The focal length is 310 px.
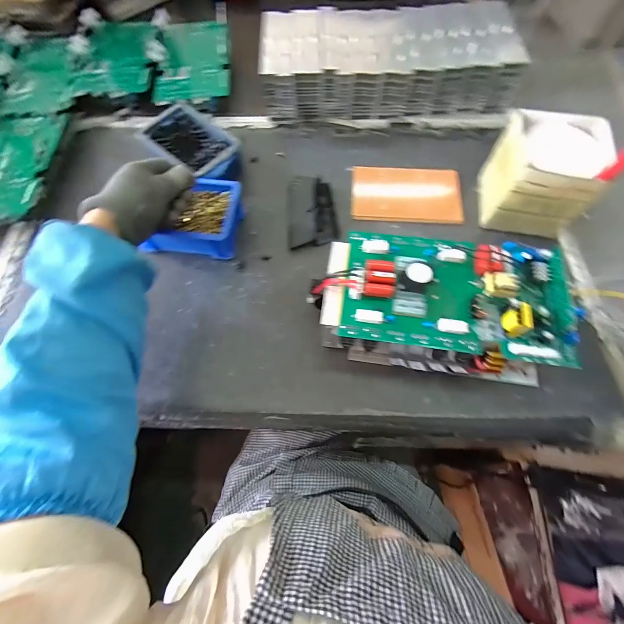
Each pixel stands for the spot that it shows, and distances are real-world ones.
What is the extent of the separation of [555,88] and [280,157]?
0.642 metres

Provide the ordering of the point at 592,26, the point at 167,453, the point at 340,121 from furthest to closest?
the point at 167,453 → the point at 592,26 → the point at 340,121

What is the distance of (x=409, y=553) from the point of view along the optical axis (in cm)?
25.1

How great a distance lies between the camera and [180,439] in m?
1.064

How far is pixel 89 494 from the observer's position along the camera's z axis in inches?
8.31

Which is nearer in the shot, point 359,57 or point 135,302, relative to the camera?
point 135,302

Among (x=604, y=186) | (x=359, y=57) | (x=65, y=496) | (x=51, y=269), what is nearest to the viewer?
(x=65, y=496)

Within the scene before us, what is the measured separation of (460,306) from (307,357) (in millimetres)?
186

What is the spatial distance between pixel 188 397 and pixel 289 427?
128 mm

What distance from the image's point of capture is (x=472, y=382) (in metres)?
0.372

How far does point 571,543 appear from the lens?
63.3 centimetres

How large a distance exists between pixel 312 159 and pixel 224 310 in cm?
30.2

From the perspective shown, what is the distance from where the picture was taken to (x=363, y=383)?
379 millimetres

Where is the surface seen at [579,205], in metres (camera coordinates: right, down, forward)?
(0.349, -0.139, 0.400)

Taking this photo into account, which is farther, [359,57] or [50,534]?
[359,57]

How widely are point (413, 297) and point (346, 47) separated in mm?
483

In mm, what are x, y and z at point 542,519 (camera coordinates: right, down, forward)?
(507, 456, 677)

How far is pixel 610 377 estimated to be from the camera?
374 mm

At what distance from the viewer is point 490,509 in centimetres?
82.1

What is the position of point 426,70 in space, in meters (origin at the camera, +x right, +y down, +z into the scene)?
(0.188, -0.397, 0.506)

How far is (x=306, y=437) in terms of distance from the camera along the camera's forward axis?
19.41 inches

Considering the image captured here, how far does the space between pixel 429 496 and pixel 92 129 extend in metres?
0.861
